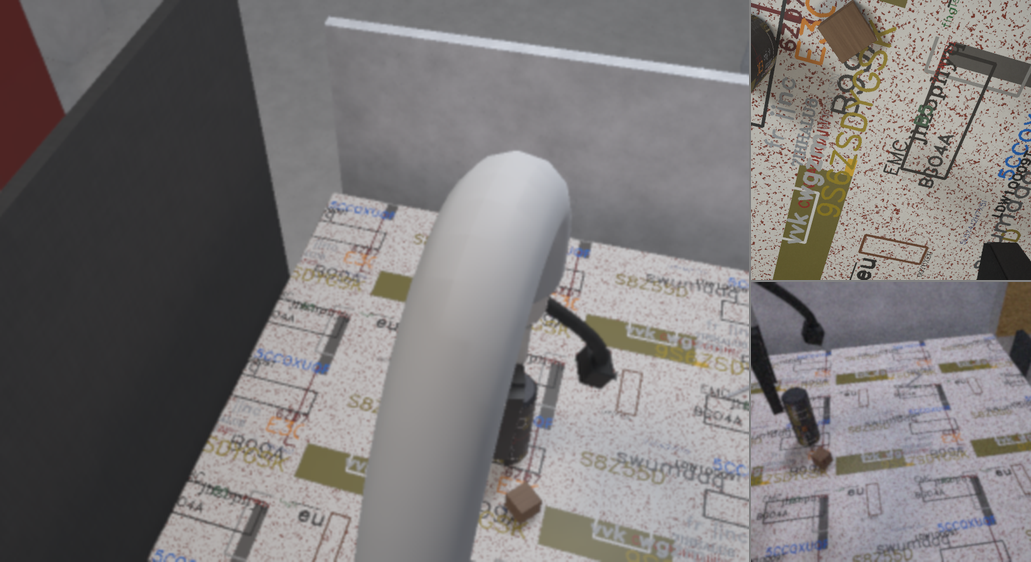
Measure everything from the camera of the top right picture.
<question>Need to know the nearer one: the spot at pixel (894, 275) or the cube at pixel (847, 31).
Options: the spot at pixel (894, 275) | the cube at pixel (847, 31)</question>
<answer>the cube at pixel (847, 31)</answer>
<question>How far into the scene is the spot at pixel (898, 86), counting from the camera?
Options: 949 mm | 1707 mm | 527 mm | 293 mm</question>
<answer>293 mm</answer>
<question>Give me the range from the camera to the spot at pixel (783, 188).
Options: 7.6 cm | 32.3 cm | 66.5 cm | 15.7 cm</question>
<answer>32.3 cm</answer>
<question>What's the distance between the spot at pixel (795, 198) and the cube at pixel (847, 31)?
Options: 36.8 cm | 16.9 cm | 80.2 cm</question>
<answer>16.9 cm</answer>
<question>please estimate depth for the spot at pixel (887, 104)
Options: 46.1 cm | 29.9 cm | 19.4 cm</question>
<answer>29.9 cm</answer>
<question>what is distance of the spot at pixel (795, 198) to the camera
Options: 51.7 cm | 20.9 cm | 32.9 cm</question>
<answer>32.9 cm</answer>
